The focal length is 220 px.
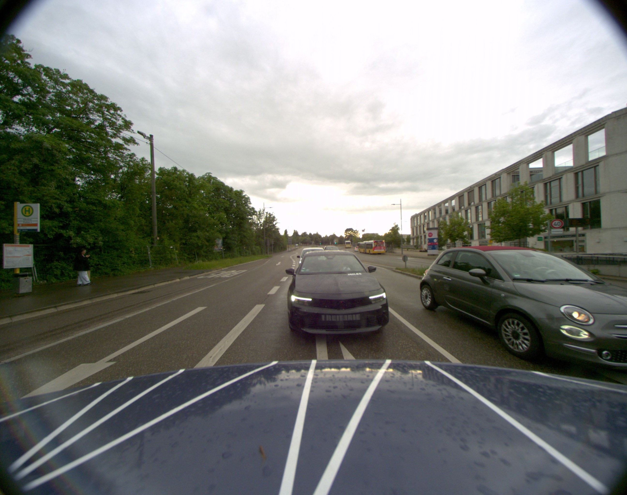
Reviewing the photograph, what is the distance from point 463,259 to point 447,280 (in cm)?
52

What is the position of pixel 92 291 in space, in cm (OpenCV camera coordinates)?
(-954, 178, 945)

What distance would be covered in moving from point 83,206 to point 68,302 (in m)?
6.34

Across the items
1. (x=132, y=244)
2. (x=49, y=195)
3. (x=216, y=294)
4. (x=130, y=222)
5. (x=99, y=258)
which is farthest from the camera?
(x=130, y=222)

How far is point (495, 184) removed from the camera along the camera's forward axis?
42.9 meters

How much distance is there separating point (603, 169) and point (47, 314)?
45.0 m

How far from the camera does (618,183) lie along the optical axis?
23356mm

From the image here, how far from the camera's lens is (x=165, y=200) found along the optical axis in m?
21.6

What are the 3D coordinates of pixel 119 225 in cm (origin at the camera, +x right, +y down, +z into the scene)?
(-1236, -152, 1392)

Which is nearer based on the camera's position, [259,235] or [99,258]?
[99,258]

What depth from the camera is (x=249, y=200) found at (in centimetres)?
4076

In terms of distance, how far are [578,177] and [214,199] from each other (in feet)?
159

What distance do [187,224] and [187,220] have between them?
366 centimetres

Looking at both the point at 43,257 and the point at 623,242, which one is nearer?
the point at 43,257

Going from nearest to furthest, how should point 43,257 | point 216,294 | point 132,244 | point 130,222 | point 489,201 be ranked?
point 216,294 < point 43,257 < point 132,244 < point 130,222 < point 489,201

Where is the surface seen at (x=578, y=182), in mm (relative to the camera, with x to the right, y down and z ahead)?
(33044, -8505, 27643)

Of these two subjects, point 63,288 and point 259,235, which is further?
point 259,235

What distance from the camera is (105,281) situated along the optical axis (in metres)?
13.4

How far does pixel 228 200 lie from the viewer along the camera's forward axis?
36951mm

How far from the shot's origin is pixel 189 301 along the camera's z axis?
782 centimetres

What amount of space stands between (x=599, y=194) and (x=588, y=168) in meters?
3.59

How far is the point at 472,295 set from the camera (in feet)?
12.1

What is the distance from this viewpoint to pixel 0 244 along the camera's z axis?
9818 mm
